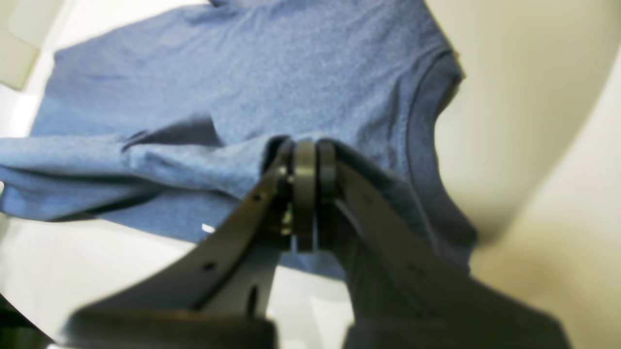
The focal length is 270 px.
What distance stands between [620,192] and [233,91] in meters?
0.338

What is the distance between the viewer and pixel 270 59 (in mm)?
298

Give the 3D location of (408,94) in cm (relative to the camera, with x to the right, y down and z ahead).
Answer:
(8.5, -7.0, 23.2)

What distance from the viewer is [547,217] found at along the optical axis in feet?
0.584

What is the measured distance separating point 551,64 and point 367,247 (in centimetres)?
23.7

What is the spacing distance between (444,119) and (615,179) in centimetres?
11.2

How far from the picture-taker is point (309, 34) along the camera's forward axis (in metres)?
0.288

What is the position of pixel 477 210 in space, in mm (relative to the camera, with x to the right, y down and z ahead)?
(121, 26, 193)

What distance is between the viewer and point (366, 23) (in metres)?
0.267

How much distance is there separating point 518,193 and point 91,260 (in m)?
0.442

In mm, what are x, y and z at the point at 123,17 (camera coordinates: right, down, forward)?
(-315, -264, 441)

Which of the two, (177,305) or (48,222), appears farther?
(48,222)

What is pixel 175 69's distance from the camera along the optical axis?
35.6 cm

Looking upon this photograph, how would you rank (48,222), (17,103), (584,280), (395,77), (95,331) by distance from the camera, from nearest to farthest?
(95,331) → (584,280) → (395,77) → (48,222) → (17,103)

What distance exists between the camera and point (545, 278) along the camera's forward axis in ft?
0.561

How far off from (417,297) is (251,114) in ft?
0.874

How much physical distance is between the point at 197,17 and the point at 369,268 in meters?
0.418

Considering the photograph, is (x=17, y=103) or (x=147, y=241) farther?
(x=17, y=103)

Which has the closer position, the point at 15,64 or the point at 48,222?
the point at 48,222

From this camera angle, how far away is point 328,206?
9.3 cm

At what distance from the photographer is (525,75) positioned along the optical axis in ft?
0.670

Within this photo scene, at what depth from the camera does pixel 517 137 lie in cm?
19.6

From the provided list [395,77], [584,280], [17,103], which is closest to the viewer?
[584,280]
